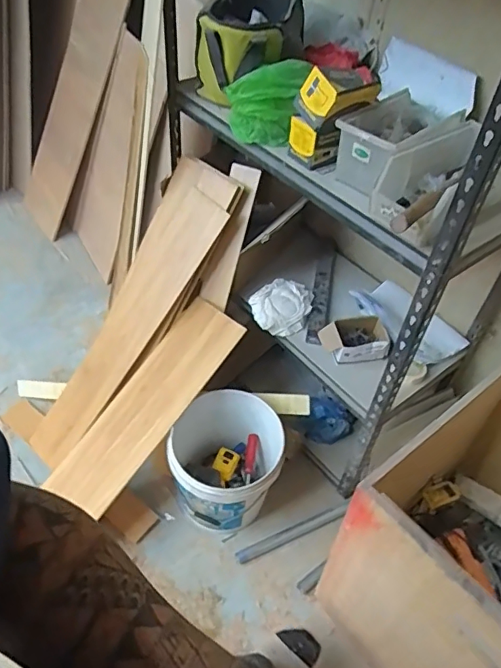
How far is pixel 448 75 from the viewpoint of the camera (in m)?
1.167

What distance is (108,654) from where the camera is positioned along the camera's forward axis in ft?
1.033

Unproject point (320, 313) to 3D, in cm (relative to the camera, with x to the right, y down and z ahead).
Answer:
(20.2, -6.0, 148.3)

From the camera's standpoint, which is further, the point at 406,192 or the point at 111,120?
the point at 111,120

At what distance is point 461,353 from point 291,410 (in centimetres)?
49.0

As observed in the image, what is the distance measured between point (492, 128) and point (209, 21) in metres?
0.713

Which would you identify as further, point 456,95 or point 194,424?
point 194,424

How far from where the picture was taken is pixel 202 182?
4.646 feet

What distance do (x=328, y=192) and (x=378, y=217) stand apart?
20.2 cm

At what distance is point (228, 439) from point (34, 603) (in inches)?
47.81

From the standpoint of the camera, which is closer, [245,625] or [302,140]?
[302,140]

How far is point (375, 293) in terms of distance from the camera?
1.567 m

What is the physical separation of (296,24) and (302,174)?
363 millimetres

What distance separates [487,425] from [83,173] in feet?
6.406

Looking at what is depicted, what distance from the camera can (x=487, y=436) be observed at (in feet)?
4.724

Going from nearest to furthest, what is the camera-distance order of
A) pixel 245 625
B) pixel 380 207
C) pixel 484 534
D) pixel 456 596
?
pixel 456 596 → pixel 380 207 → pixel 245 625 → pixel 484 534

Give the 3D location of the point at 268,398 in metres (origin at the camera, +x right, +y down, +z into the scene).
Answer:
(0.052, 0.181, 1.457)

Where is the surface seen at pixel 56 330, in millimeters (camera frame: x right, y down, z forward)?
(-769, -13, 2046)

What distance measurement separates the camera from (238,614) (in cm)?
134.3

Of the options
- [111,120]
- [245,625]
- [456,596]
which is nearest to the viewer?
[456,596]

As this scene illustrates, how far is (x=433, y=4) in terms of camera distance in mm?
1153

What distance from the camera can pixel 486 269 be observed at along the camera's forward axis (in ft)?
4.223

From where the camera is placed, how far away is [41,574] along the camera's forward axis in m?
0.320
